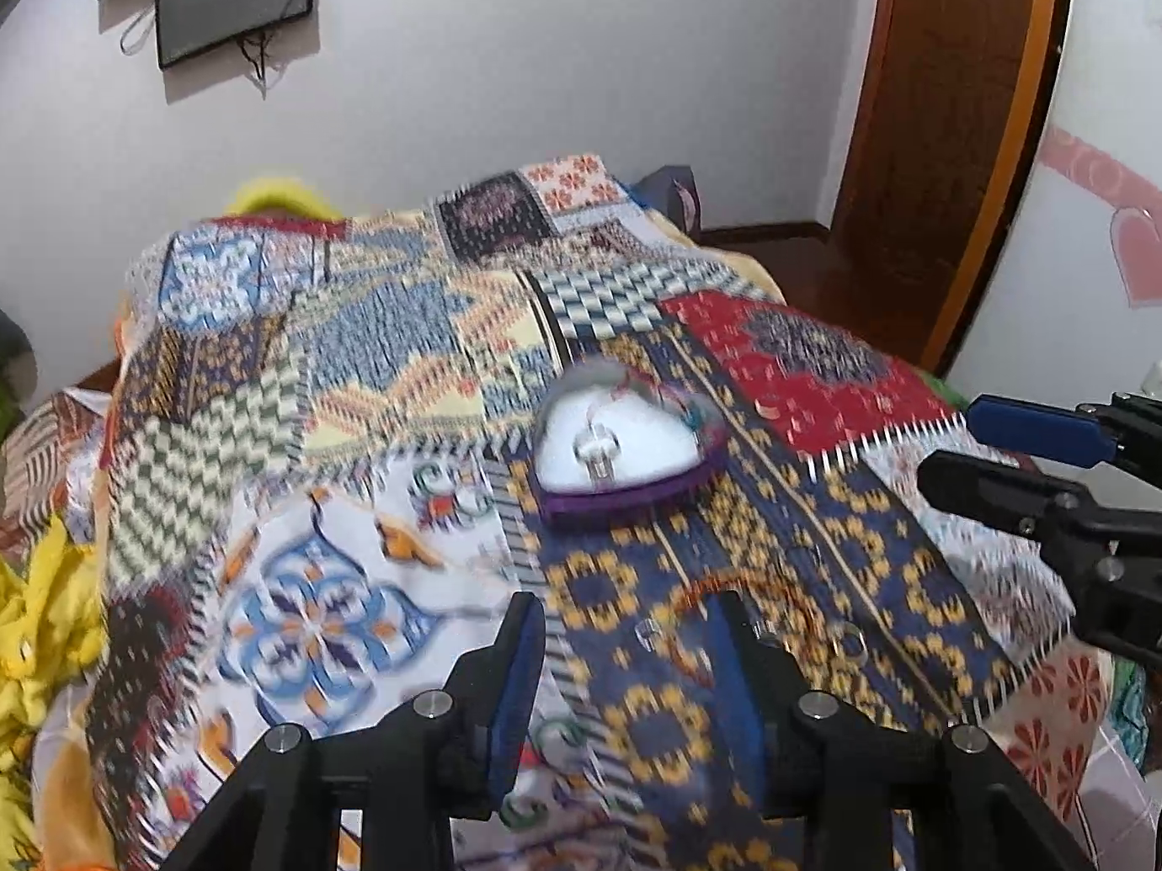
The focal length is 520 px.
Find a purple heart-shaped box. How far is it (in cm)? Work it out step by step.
Pixel: (567, 509)
Edges: (531, 443), (727, 443)
Apparent size = 727 - 531 = 196 px
True size ≈ 9.3 cm
Distance from the camera = focal length · true size / apparent size = 520 · 9.3 / 196 = 24.7 cm
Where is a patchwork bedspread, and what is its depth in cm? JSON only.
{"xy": [324, 524], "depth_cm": 22.2}
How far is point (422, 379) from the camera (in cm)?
29.6
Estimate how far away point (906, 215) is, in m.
1.575
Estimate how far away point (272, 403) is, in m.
0.278
